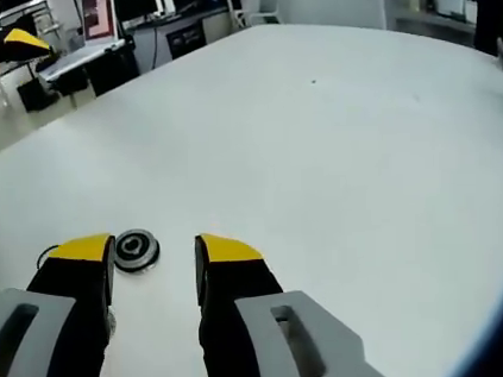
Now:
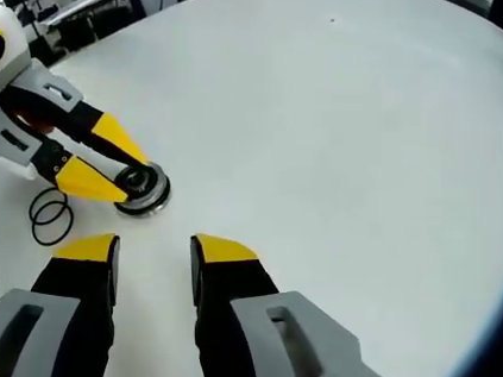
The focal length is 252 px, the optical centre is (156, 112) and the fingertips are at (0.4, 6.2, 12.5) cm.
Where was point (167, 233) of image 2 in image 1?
[158, 286]
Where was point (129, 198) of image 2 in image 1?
[124, 259]
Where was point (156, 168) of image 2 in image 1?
[148, 235]
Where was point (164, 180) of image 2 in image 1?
[155, 244]
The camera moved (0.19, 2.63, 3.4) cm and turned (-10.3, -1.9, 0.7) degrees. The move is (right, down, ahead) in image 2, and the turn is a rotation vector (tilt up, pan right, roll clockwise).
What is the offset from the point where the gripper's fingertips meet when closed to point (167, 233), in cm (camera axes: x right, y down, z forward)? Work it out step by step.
Same point in image 1: (158, 286)
Lens distortion: too large to triangulate
Depth by eye ≈ 15.7 cm
Right of the camera ≈ 0.7 cm
Down from the camera ≈ 8.1 cm
From the fingertips = (right, down, depth) − fingertips = (0.7, 8.1, 15.7) − (0.4, 6.2, 12.5) = (0.3, 1.9, 3.2) cm
Between the fingers? no
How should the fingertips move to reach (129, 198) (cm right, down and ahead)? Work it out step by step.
Same point in image 1: (124, 259)
Lens distortion: too large to triangulate
Depth by eye ≈ 16.8 cm
Right of the camera ≈ -1.9 cm
Down from the camera ≈ 5.9 cm
From the fingertips = (right, down, depth) − fingertips = (-1.9, 5.9, 16.8) − (0.4, 6.2, 12.5) = (-2.3, -0.3, 4.3) cm
Between the fingers? no
